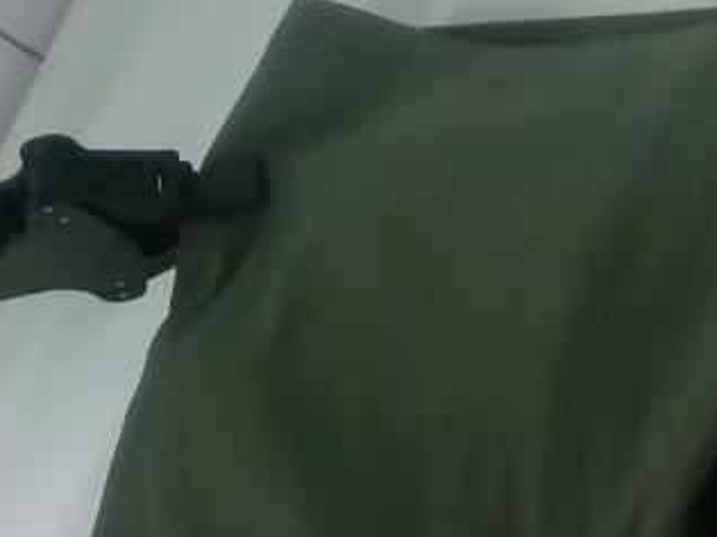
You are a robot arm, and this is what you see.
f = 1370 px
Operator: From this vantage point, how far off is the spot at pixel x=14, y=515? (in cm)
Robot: About 59.7 centimeters.
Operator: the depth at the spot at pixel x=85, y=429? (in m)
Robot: About 0.582 meters.
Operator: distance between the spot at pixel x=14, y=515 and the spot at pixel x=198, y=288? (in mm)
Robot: About 187 millimeters.
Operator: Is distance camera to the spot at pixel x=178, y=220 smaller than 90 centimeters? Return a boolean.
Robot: True
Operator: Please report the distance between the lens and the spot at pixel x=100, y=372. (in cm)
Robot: About 59.4 centimeters.
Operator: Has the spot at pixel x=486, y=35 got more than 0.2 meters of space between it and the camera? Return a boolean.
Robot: True
